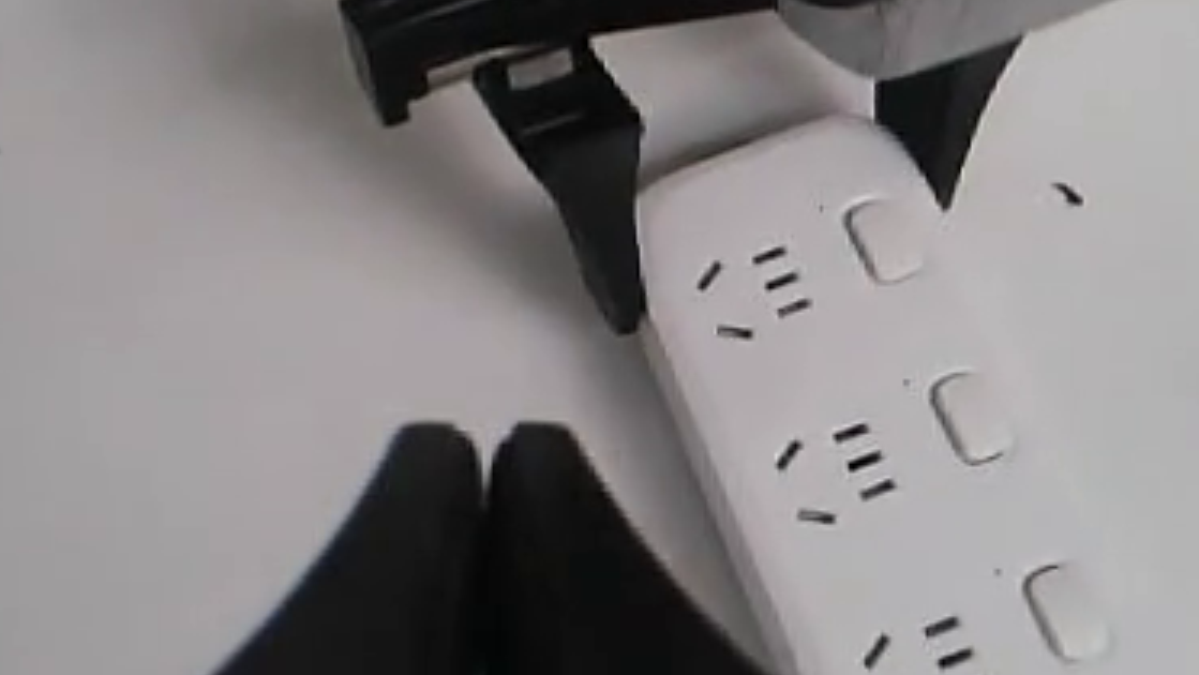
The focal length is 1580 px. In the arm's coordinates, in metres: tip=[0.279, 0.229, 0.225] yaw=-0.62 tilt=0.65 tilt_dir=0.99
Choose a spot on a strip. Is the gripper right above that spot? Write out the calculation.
Strip: pixel (949, 538)
Where the gripper would land: (474, 643)
Gap right in the picture ≈ 0.096 m
Gap up in the picture ≈ 0.022 m
Picture right, in the arm's axes = (cos(yaw), sin(yaw)) = (cos(-0.62), sin(-0.62)) = (0.814, -0.581)
Picture up, in the arm's axes = (-sin(yaw), cos(yaw)) = (0.581, 0.814)
Move = gap right · picture right + gap up · picture up = 0.096 · (0.814, -0.581) + 0.022 · (0.581, 0.814) = (0.091, -0.038) m
New position = tip + move = (0.279, 0.229) + (0.091, -0.038) = (0.370, 0.191) m
Distance to move = √(0.091² + (-0.038)²) = 0.099 m
Lined up (within 0.02 m)? 0.099 ≥ 0.02, so no
